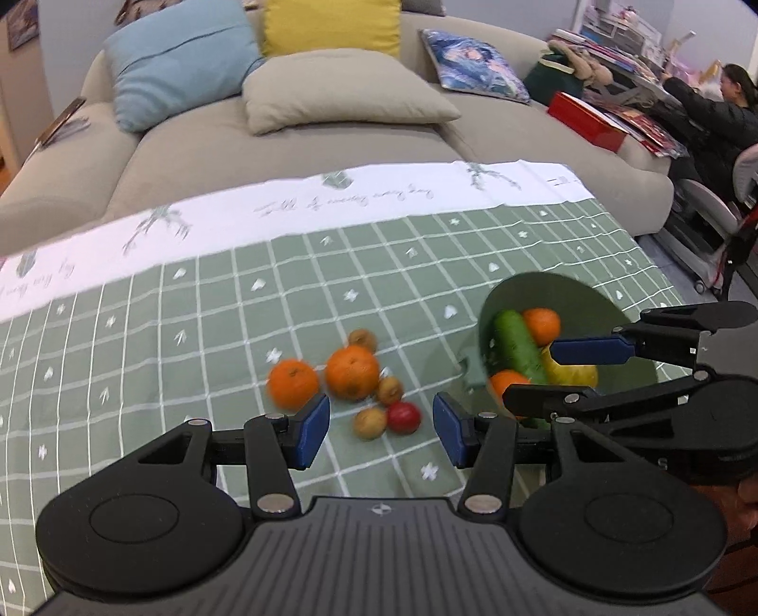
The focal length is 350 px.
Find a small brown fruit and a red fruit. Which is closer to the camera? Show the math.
Small brown fruit: at (364, 339), depth ≈ 32.6 cm
Red fruit: at (403, 418), depth ≈ 28.4 cm
Depths: 28.4 < 32.6
Closer to the camera: red fruit
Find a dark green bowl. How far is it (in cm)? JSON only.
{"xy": [588, 313], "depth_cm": 33.2}
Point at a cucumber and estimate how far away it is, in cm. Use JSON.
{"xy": [517, 349], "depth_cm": 29.7}
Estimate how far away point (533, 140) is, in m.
0.78
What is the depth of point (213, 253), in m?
0.41
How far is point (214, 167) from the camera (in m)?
0.54
